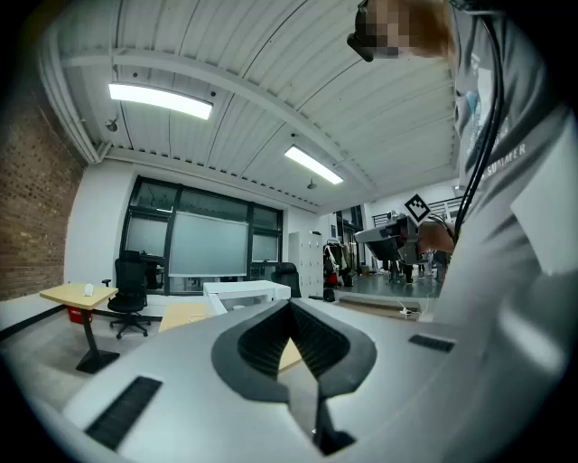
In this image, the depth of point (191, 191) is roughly 258.5 cm.
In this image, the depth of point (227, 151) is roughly 206.2 cm.
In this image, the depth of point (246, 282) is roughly 93.7 cm.
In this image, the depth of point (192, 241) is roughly 248.4 cm.
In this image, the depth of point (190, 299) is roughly 212.5 cm.
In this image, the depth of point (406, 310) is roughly 195.5 cm.
